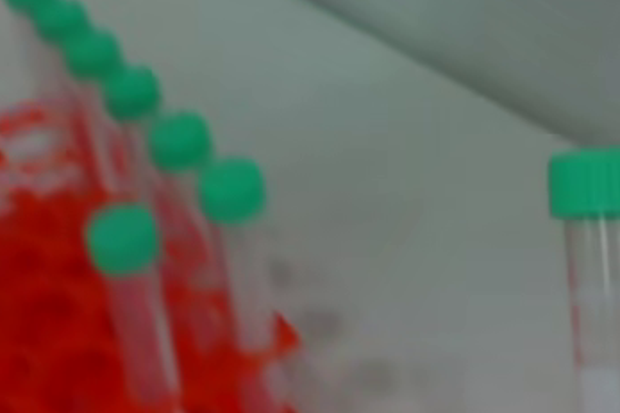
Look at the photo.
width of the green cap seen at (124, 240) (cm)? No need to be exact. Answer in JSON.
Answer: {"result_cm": 2}
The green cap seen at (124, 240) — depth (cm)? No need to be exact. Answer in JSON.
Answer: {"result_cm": 31}
